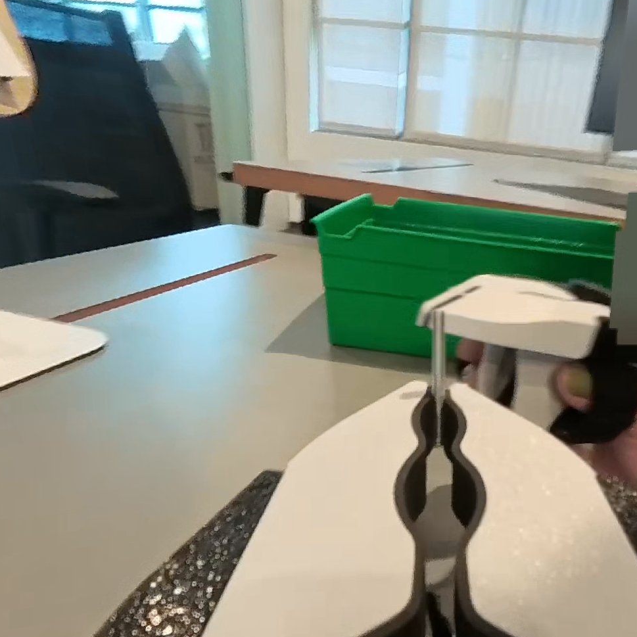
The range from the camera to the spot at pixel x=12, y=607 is 8 in.
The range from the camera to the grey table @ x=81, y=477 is 11 in.
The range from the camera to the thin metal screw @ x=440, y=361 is 6 in.
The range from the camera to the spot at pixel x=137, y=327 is 20 in.
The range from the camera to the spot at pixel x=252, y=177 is 38 in.
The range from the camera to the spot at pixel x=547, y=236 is 23 in.
